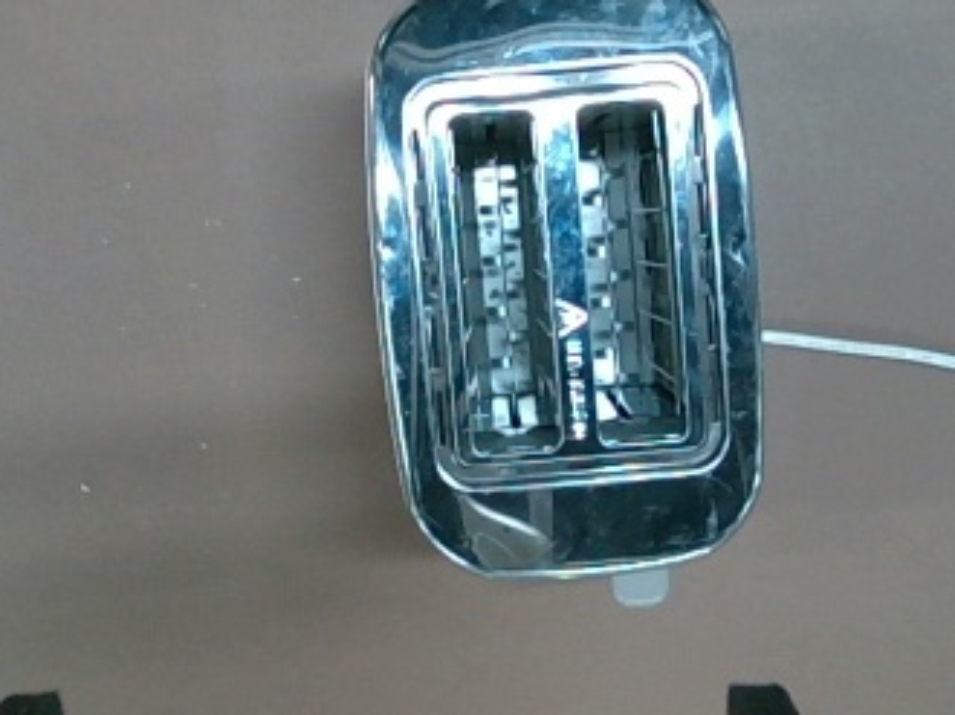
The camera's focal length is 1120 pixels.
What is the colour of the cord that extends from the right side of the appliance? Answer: The cord is white.
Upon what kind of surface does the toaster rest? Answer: A plain brownish surface
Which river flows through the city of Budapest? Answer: The Danube
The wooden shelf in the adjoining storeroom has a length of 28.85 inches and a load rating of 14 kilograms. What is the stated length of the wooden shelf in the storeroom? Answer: The stated length of the wooden shelf is 28.85 inches.
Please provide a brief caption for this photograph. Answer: Overhead view of a two-slot toaster
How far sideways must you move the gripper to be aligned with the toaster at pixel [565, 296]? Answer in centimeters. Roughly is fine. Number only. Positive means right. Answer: 5
